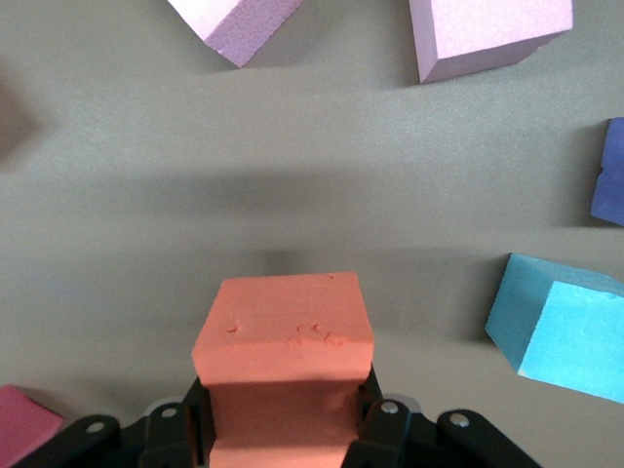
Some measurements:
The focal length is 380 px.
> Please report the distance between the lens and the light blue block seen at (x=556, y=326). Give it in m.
0.201 m
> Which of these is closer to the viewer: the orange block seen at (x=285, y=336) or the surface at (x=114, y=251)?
The orange block seen at (x=285, y=336)
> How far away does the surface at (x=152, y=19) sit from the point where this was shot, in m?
0.250 m
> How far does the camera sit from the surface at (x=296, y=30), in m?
0.240 m
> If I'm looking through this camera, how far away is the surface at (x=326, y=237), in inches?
10.5 in
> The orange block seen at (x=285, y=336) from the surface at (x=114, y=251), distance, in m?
0.219 m
